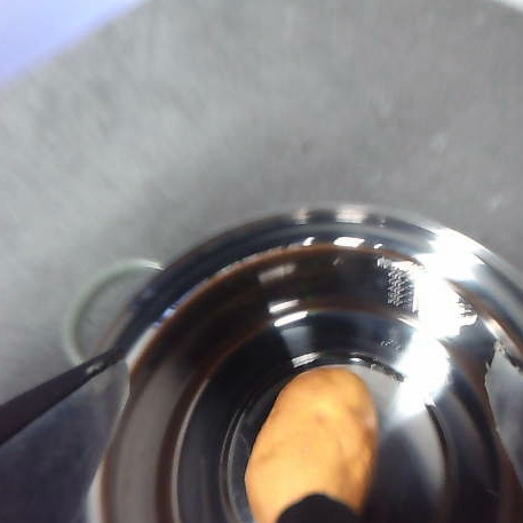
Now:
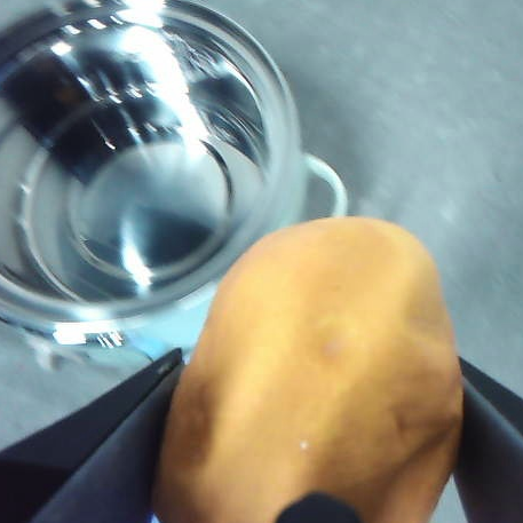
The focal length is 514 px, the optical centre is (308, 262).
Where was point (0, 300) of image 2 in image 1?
out of view
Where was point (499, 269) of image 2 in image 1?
out of view
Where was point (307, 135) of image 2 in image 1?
out of view
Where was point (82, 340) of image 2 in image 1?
out of view
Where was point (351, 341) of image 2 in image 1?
moved
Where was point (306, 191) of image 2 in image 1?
out of view
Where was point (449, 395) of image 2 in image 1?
on the gripper
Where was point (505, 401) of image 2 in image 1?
on the gripper
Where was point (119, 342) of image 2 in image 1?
out of view
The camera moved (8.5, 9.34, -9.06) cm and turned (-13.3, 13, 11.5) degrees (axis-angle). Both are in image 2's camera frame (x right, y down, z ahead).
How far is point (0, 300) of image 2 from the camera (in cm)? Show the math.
In image 1: out of view, so can't triangulate
Depth by eye: about 29.7 cm
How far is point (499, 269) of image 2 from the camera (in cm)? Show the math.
In image 1: out of view, so can't triangulate
Depth by eye: about 44.4 cm
